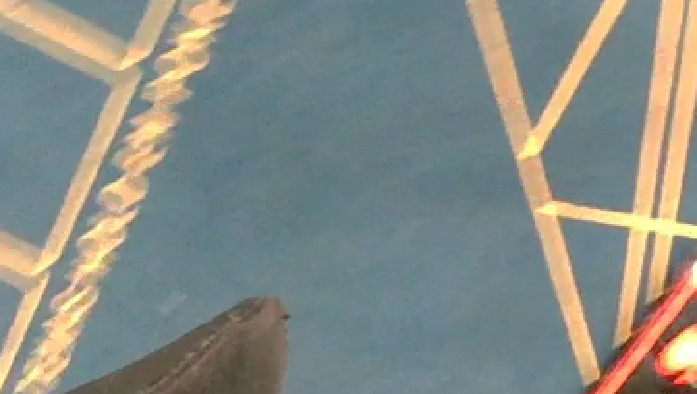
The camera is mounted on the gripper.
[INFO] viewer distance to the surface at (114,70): 0.231 meters
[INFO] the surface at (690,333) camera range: 0.222 meters
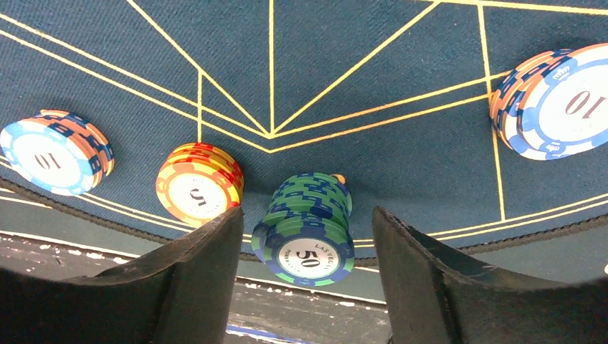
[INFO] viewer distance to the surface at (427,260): 0.083 meters
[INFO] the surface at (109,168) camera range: 0.157 meters
